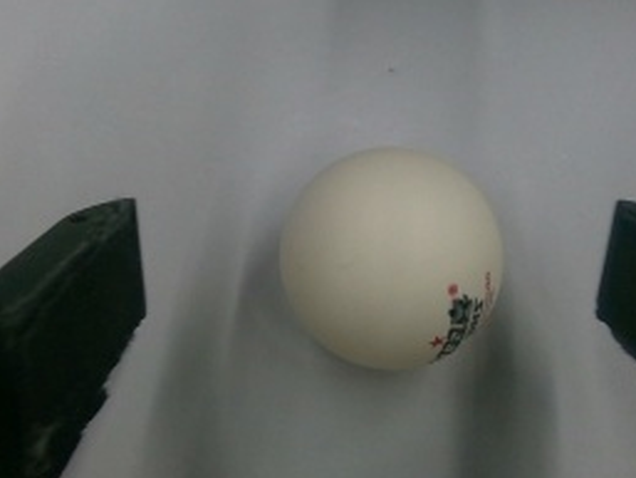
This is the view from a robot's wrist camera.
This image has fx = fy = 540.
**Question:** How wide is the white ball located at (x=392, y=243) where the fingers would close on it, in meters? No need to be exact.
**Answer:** 0.04 m

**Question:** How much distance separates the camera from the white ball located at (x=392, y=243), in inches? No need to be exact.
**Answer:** 3 in

